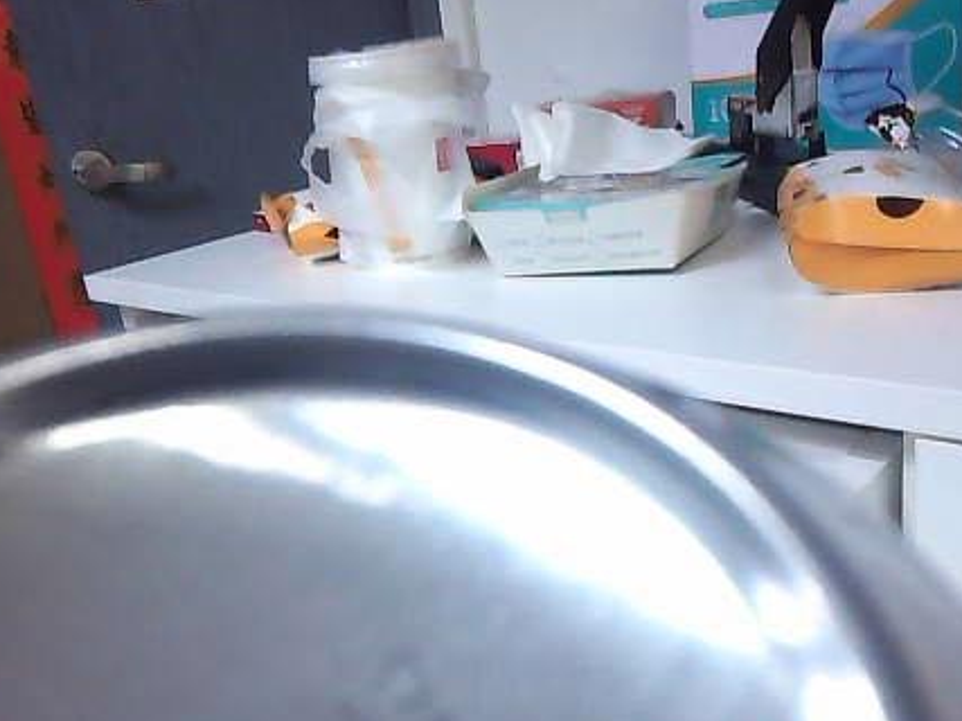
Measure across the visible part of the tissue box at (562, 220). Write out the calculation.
Actual size ≈ 14.7 cm
Edge pixels: (470, 227), (731, 209)
Apparent size = √((731 - 470)² + (227 - 209)²) = 262 px
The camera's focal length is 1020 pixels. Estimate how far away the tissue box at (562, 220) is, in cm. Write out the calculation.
Distance from the camera = focal length · actual size / apparent size = 1020 · 14.7 / 262 = 57.2 cm
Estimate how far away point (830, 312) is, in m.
0.448
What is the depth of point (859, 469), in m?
0.383
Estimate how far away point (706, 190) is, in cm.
54.0
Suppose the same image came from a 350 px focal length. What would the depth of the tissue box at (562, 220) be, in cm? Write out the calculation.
Distance from the camera = focal length · actual size / apparent size = 350 · 14.7 / 262 = 19.6 cm
